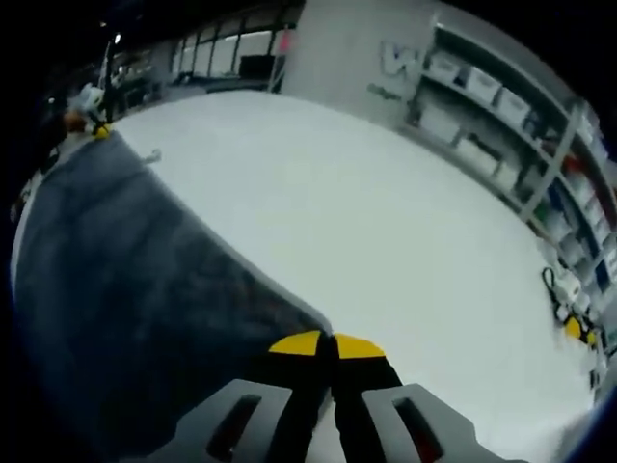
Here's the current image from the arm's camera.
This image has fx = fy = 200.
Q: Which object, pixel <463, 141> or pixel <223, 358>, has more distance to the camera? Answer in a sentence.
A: Depth comparison of pixel <463, 141> and pixel <223, 358>: the farther is pixel <463, 141>.
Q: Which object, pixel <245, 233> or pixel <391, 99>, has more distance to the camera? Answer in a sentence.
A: Depth comparison of pixel <245, 233> and pixel <391, 99>: the farther is pixel <391, 99>.
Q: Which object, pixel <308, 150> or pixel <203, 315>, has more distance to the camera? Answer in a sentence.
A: Depth comparison of pixel <308, 150> and pixel <203, 315>: the farther is pixel <308, 150>.
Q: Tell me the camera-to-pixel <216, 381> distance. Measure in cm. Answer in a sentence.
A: Pixel <216, 381> appears at a camera distance of 7.8 centimetres.
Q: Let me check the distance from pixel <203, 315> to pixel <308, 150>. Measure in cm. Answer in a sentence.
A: Pixel <203, 315> and pixel <308, 150> sit about 30.0 centimetres from each other.
